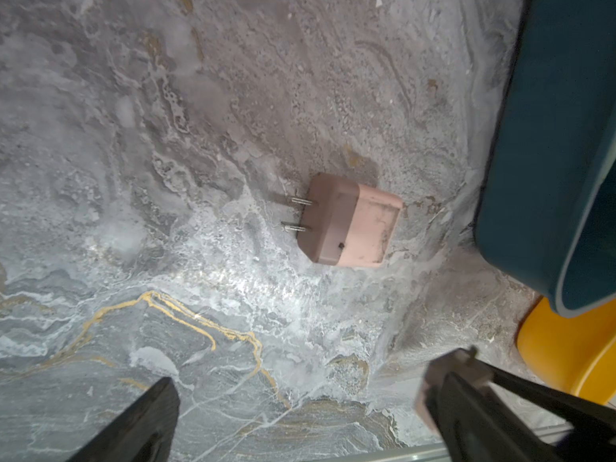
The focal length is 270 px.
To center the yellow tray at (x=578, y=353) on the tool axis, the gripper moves 25 centimeters to the right and 12 centimeters down.
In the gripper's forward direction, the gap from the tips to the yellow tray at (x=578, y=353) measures 11 centimeters.
